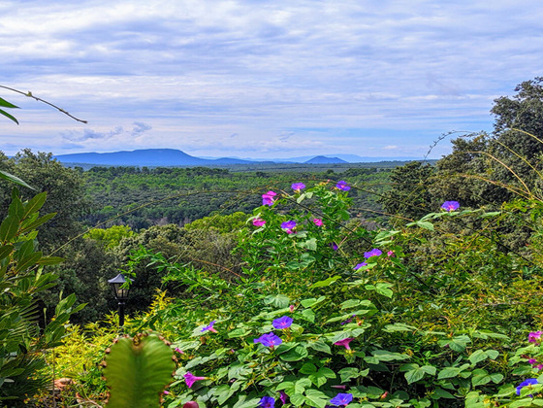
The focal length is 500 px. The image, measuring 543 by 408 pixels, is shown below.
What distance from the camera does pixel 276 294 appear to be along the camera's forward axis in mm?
1639

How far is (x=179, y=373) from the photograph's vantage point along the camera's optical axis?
4.99 ft

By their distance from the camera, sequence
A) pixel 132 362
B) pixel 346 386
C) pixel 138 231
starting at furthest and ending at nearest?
1. pixel 138 231
2. pixel 346 386
3. pixel 132 362

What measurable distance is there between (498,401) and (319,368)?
47 cm

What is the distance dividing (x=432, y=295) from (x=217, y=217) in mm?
943

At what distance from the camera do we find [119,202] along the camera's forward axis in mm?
25479

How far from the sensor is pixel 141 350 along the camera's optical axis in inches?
11.3

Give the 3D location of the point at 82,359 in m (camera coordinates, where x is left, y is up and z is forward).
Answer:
(0.76, -0.63, 1.99)

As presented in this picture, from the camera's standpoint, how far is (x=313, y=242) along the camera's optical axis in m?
1.68

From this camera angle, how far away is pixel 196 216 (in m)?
27.6

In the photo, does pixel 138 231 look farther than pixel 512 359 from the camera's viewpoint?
Yes

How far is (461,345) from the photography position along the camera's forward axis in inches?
55.9

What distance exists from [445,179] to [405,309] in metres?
0.71

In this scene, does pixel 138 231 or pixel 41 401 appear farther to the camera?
pixel 138 231

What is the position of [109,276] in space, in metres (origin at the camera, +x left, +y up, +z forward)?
(5.93, -2.64, 18.00)

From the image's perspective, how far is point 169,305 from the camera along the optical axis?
6.44 ft

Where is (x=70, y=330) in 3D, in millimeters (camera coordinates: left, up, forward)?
(1061, -667, 2590)

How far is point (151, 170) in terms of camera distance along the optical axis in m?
41.7

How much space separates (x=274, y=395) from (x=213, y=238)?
16780 mm

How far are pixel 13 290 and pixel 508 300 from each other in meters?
1.54

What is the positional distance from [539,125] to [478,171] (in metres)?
5.33

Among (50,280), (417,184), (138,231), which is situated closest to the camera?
(50,280)

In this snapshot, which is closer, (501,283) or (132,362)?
(132,362)
